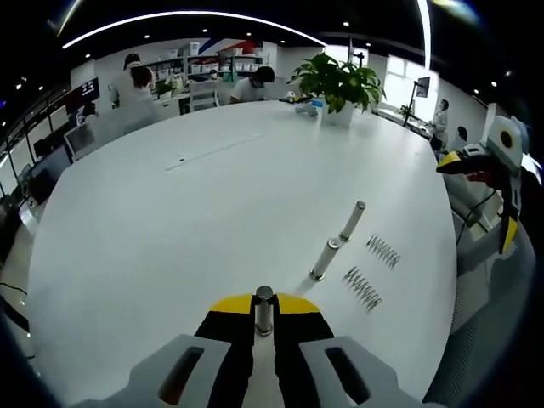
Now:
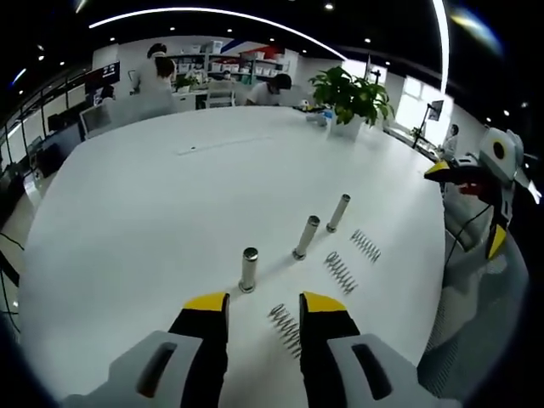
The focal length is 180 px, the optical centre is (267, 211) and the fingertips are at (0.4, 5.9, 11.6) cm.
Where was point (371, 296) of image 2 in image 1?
[392, 305]
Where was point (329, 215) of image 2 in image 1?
[340, 221]
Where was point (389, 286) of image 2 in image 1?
[409, 290]
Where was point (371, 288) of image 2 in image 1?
[392, 297]
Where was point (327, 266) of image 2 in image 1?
[347, 282]
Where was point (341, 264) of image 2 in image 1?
[362, 278]
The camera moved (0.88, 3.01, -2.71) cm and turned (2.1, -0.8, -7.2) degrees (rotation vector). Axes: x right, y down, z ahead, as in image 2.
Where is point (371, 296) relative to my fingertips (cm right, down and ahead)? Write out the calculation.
Same point in image 1: (392, 305)
Lens distortion: too large to triangulate
Depth by eye ≈ 16.9 cm
Right of the camera ≈ 12.3 cm
Down from the camera ≈ 10.0 cm
Offset = (right, down, depth) − fingertips = (12.3, 10.0, 16.9) − (0.4, 5.9, 11.6) = (11.9, 4.1, 5.3) cm
Between the fingers? no
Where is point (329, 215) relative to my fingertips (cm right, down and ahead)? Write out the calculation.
Same point in image 1: (340, 221)
Lens distortion: small
With the camera's turn undone = (340, 221) rotated by (-2.1, 0.8, 7.2) degrees = (341, 237)
Shift in y = 237 − 215 = 22 px
Pixels from centre = 237 − 211 = 26 px
Depth = (focal length × move down − pixels from centre × move ahead) / shift = (180 × 3.01 − 26 × (-2.71)) / 22 = (541.8 − (-70.46)) / 22 = 612.26 / 22 = 27.8 cm
Right of the camera ≈ 9.9 cm
Down from the camera ≈ 0.7 cm
Offset = (right, down, depth) − fingertips = (9.9, 0.7, 27.8) − (0.4, 5.9, 11.6) = (9.5, -5.2, 16.2) cm
Between the fingers? no
